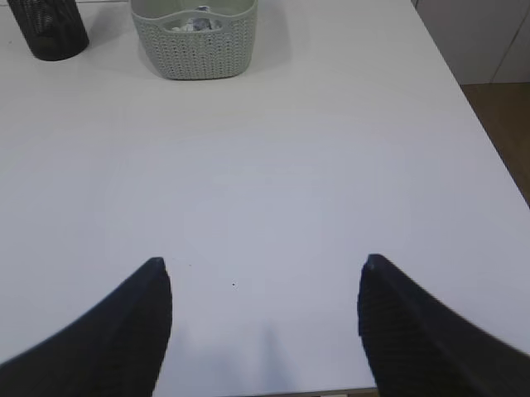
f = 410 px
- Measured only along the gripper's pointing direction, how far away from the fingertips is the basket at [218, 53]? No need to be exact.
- 42 centimeters
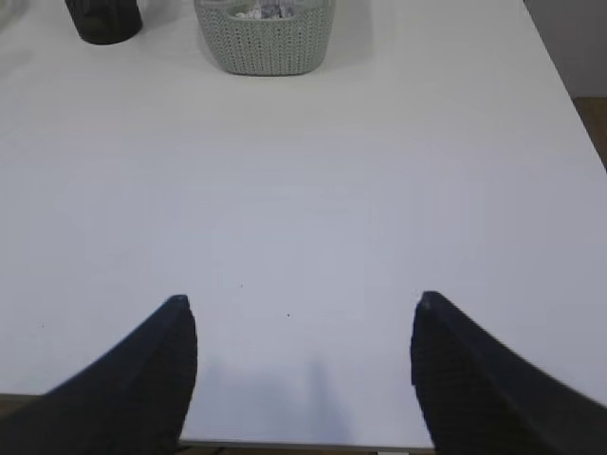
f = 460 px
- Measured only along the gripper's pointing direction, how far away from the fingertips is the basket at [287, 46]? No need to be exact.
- 42 centimeters
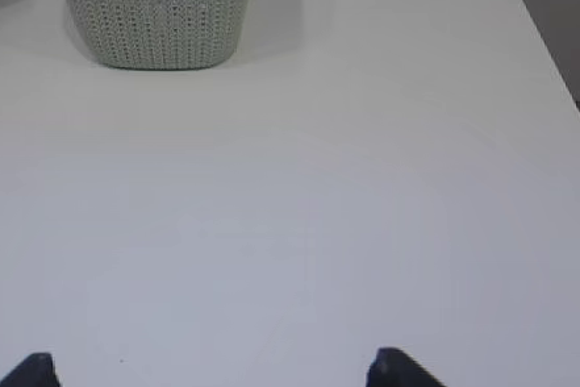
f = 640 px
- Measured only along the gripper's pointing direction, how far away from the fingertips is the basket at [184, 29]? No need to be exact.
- 42 centimeters
